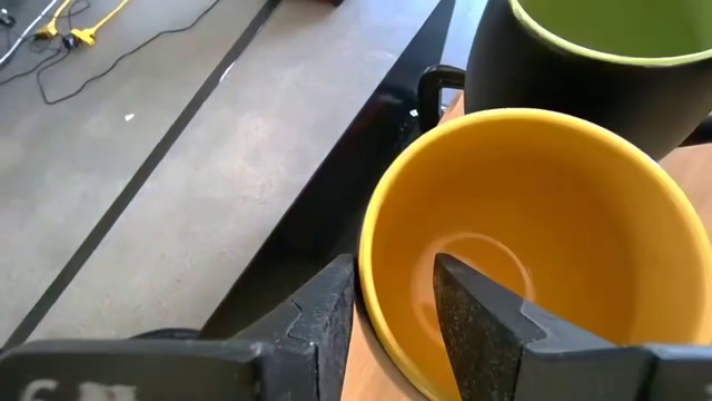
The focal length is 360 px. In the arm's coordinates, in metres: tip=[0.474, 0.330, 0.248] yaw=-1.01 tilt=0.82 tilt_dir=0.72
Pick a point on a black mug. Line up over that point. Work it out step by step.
Black mug: pixel (604, 60)
Where the gripper would land: (392, 266)
Offset right in the image ≈ 0.075 m
Offset up in the image ≈ 0.065 m
Image right, in the arm's axes = (cos(yaw), sin(yaw)) = (cos(-1.01), sin(-1.01)) = (0.532, -0.847)
Image up, in the arm's axes = (-sin(yaw), cos(yaw)) = (0.847, 0.532)
Move = offset right * image right + offset up * image up = 0.075 * (0.532, -0.847) + 0.065 * (0.847, 0.532) = (0.095, -0.029) m
Goal = tip + move = (0.474, 0.330) + (0.095, -0.029) = (0.569, 0.301) m
Length of the move = sqrt(0.095^2 + (-0.029)^2) = 0.099 m
Lined up before the move (within 0.02 m)? 0.099 >= 0.02, so no
